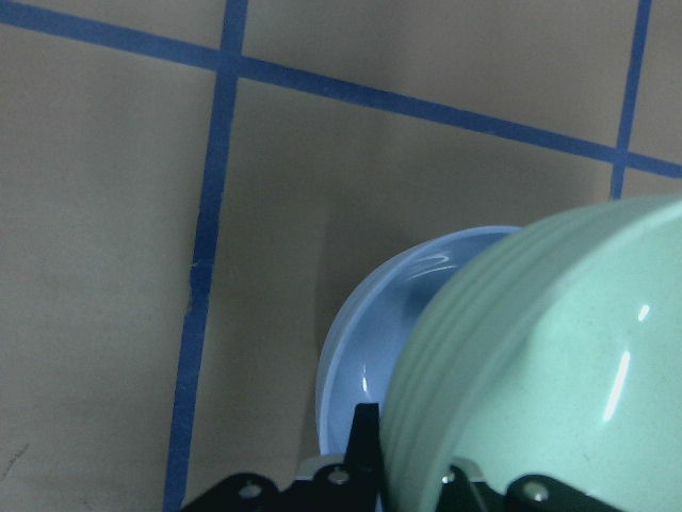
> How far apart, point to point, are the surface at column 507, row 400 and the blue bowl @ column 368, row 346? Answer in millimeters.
Around 80 millimeters
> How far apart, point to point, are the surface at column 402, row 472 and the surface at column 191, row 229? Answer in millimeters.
Around 157 millimeters
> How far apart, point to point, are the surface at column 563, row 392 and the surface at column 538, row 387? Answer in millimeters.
Around 9 millimeters
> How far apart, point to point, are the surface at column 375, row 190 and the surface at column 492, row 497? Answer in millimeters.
Around 173 millimeters
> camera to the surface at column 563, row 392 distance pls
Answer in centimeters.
Around 16.9 centimeters
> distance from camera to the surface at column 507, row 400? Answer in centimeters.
Around 16.7 centimeters
